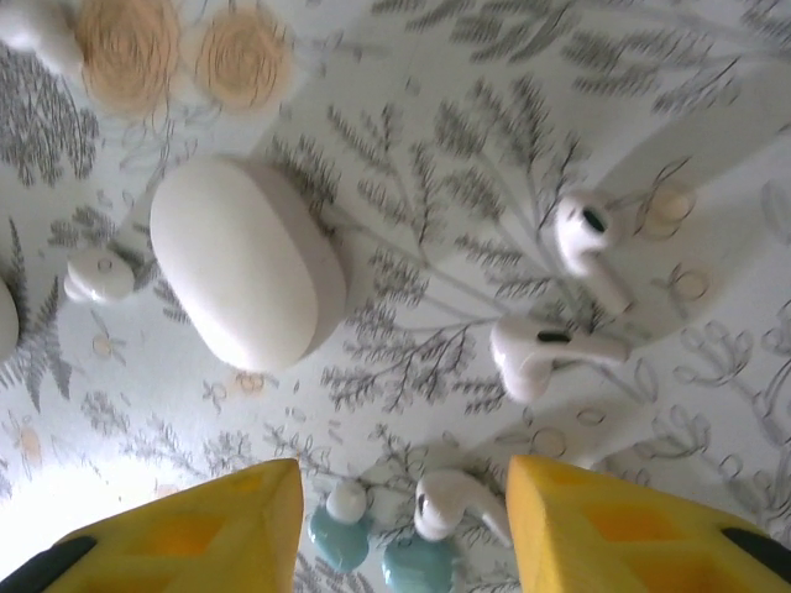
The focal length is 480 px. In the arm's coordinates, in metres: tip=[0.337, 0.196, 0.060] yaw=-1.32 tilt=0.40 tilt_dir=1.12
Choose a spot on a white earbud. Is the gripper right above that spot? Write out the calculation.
White earbud: at (586, 229)
Spot straight below the gripper: (455, 390)
Error right in the image: about 0.033 m
Error up in the image: about 0.046 m
Image right, in the arm's axes = (cos(yaw), sin(yaw)) = (cos(-1.32), sin(-1.32)) = (0.248, -0.969)
Image up, in the arm's axes = (-sin(yaw), cos(yaw)) = (0.969, 0.248)
Move = error right * image right + error up * image up = 0.033 * (0.248, -0.969) + 0.046 * (0.969, 0.248) = (0.053, -0.021) m
Goal = tip + move = (0.337, 0.196) + (0.053, -0.021) = (0.390, 0.175) m
Length of the move = sqrt(0.053^2 + (-0.021)^2) = 0.057 m
Lined up (within 0.02 m)? 0.057 >= 0.02, so no
